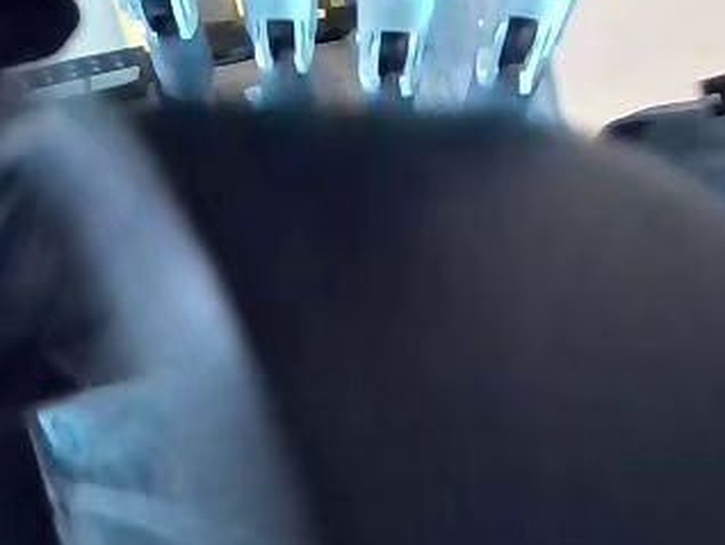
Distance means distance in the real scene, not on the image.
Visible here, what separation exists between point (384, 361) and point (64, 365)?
1.69 inches

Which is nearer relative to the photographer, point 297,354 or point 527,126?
point 297,354

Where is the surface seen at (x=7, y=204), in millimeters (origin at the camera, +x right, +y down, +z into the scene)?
(-36, -7, 70)

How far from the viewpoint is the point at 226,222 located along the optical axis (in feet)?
0.222

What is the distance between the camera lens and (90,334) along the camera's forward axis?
0.255 feet

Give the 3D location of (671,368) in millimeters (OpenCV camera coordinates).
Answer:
(28, 9, 70)

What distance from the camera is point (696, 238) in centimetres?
8.0

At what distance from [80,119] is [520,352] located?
0.047 m

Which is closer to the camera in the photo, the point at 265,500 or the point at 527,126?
the point at 265,500

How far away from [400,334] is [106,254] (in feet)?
0.101

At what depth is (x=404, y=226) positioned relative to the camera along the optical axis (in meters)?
0.073

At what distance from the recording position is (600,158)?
0.278 feet

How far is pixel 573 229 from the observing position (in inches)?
3.01

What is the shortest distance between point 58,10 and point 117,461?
48 millimetres

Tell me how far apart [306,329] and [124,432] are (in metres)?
0.027

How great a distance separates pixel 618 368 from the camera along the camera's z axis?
0.068 metres

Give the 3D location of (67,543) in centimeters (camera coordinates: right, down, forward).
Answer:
(-3.8, 3.5, 9.3)

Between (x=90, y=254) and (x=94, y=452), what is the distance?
0.025 meters

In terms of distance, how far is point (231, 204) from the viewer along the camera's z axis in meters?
0.069

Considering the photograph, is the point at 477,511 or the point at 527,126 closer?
the point at 477,511

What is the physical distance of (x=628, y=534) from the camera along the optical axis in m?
0.059
